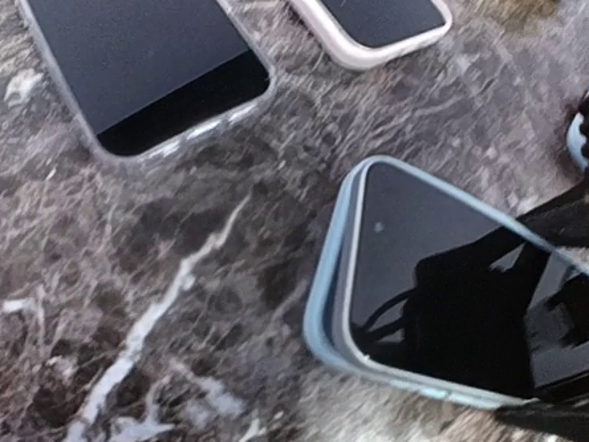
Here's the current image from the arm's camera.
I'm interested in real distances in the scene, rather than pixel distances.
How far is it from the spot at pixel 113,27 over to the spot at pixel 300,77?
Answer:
7.8 cm
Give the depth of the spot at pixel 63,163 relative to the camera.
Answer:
14.4 cm
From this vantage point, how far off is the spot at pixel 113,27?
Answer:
15.4 cm
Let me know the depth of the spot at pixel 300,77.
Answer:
18.2 cm
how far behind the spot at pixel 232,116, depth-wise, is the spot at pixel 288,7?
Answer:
3.6 cm
